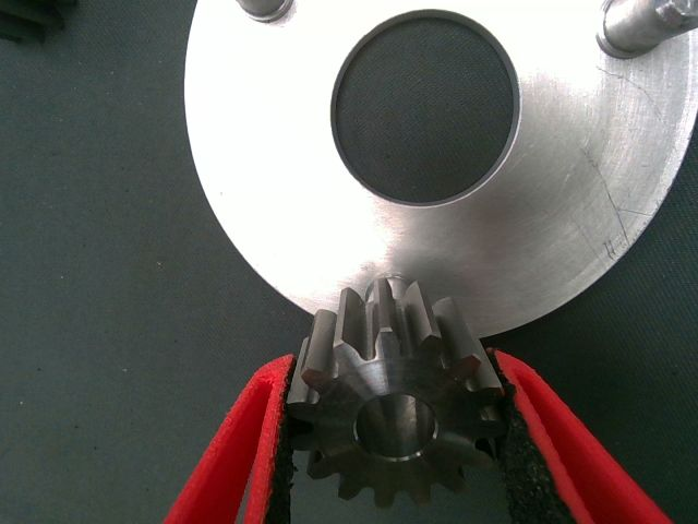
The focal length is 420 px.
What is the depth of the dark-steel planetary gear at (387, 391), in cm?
7.7
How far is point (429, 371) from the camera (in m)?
0.075
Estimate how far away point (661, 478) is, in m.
0.141
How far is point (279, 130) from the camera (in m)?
0.119
